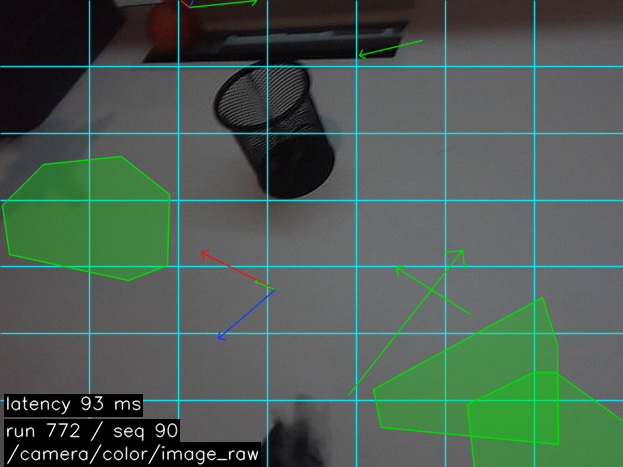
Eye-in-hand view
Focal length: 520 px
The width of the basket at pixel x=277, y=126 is 7.9 cm.
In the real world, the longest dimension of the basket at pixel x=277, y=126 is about 13.1 cm.
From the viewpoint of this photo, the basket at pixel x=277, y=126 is 44.4 cm away.
